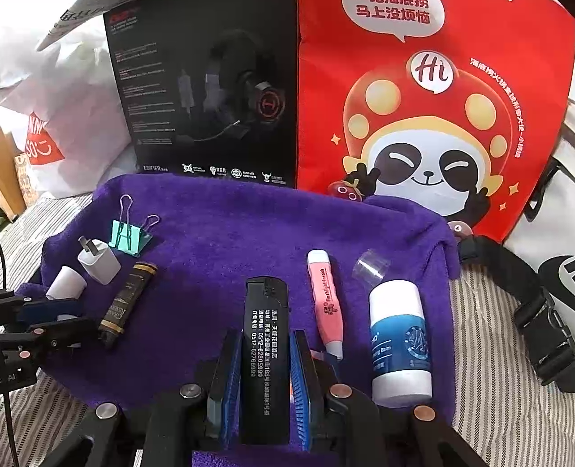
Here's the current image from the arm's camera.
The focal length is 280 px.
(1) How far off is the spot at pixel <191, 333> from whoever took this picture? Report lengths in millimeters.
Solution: About 170 mm.
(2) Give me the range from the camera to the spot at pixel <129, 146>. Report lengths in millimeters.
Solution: It's 309 mm away.
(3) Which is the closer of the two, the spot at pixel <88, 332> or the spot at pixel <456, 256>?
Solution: The spot at pixel <88, 332> is closer to the camera.
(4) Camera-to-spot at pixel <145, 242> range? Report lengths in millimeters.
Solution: Roughly 226 mm from the viewpoint.
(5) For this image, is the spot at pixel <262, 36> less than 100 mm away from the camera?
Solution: No
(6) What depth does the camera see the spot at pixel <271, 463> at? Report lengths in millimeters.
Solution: About 110 mm from the camera.
